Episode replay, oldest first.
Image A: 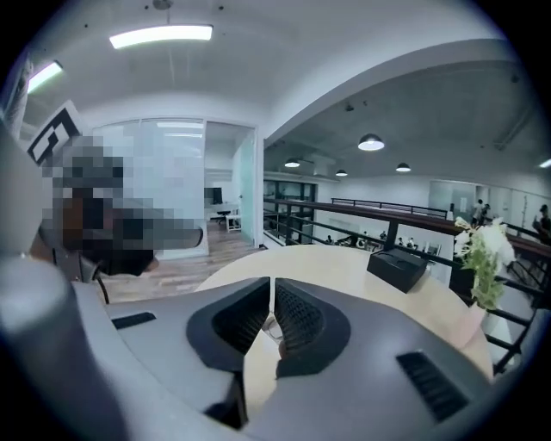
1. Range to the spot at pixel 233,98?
6.0ft
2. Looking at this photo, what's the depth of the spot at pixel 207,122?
5.9ft
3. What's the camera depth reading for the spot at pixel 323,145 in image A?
15.4ft
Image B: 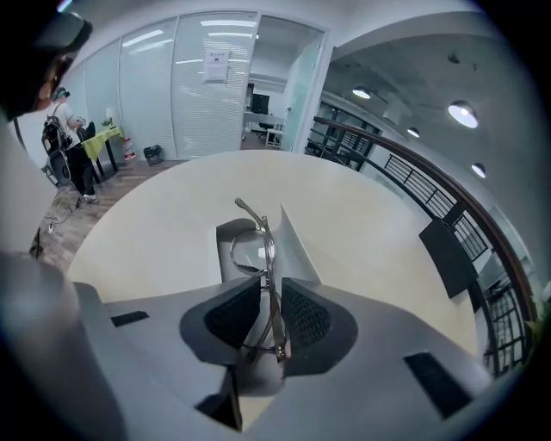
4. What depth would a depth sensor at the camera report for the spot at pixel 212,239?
0.5ft
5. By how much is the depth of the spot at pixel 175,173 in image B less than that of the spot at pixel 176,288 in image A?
3.4ft
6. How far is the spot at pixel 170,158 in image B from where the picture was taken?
6.0ft
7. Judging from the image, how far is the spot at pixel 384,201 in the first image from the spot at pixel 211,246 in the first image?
21.5ft
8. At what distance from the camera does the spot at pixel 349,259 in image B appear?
0.6ft
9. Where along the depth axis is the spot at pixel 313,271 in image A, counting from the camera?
1.7ft
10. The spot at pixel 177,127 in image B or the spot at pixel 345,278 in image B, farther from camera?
the spot at pixel 177,127 in image B
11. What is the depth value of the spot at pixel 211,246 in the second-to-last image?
8.4ft
